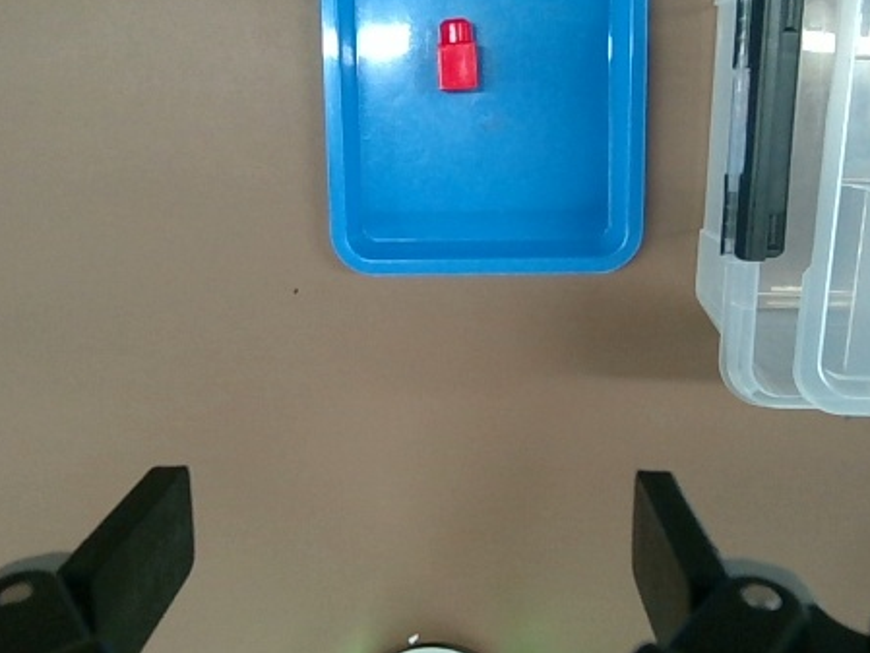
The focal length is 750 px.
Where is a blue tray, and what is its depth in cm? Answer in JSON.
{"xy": [347, 146], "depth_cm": 63.8}
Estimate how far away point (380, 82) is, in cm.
64.5
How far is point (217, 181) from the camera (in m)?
0.663
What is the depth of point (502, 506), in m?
0.708
